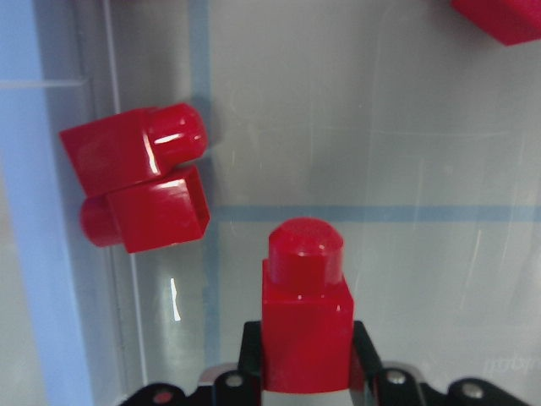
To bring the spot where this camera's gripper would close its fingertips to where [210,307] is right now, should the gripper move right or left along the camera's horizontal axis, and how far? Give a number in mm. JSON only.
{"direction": "left", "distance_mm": 48}

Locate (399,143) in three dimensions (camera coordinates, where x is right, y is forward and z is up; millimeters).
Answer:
(67, 207, 32)

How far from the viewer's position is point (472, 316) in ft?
0.787

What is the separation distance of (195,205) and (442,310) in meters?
0.163

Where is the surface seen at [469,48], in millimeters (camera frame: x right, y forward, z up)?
(98, 194, 78)

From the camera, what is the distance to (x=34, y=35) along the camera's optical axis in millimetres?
156

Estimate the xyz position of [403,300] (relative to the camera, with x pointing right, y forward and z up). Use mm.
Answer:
(78, 234, -57)

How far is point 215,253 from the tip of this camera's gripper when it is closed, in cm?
7.9

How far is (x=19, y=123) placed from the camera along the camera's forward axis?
164mm

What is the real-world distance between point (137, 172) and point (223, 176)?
5.1cm

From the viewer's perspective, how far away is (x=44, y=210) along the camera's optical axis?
17.8cm

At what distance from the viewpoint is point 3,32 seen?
0.153 meters

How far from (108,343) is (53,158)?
0.372ft

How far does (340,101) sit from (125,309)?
0.165m

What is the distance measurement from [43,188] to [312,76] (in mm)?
136

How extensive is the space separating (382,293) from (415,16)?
0.491 feet

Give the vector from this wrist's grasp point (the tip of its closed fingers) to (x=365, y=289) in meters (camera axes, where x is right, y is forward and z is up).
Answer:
(0.042, 0.071, 0.007)

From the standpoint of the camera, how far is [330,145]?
0.205 m

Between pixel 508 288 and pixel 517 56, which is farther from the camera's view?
pixel 508 288

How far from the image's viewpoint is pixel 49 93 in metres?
0.167

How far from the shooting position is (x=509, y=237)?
0.226m

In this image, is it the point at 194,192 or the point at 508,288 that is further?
the point at 508,288

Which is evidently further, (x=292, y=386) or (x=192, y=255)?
(x=192, y=255)

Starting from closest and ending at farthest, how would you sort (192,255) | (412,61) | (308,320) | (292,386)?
(292,386), (308,320), (412,61), (192,255)

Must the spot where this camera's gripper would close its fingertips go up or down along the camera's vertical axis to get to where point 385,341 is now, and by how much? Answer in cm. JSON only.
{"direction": "down", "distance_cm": 2.7}

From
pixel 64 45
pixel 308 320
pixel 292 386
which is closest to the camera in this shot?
pixel 292 386

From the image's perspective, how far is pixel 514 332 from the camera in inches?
9.64
